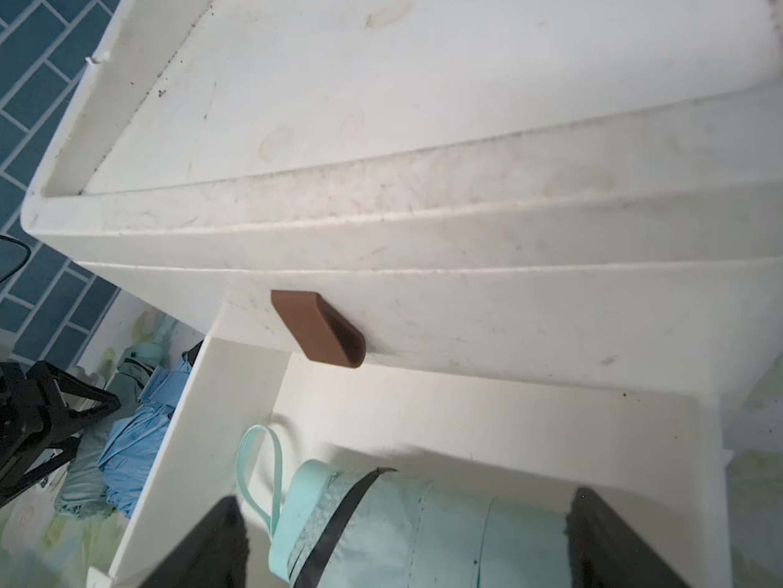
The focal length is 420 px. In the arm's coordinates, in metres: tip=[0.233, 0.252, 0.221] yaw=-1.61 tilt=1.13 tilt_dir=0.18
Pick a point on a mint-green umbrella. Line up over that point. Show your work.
Mint-green umbrella: pixel (439, 555)
Spot straight below the gripper: (501, 544)
Offset right in the picture ≈ -0.026 m
Offset up in the picture ≈ -0.003 m
Picture right, in the arm's axes = (cos(yaw), sin(yaw)) = (cos(-1.61), sin(-1.61)) = (-0.039, -0.999)
Picture up, in the arm's axes = (-sin(yaw), cos(yaw)) = (0.999, -0.039)
Move = offset right × picture right + offset up × picture up = -0.026 × (-0.039, -0.999) + (-0.003) × (0.999, -0.039) = (-0.002, 0.026) m
New position = tip + move = (0.233, 0.252) + (-0.002, 0.026) = (0.231, 0.278) m
Length of the move = √((-0.002)² + 0.026²) = 0.026 m
Lined up to begin with (within 0.02 m)? 0.026 ≥ 0.02, so no
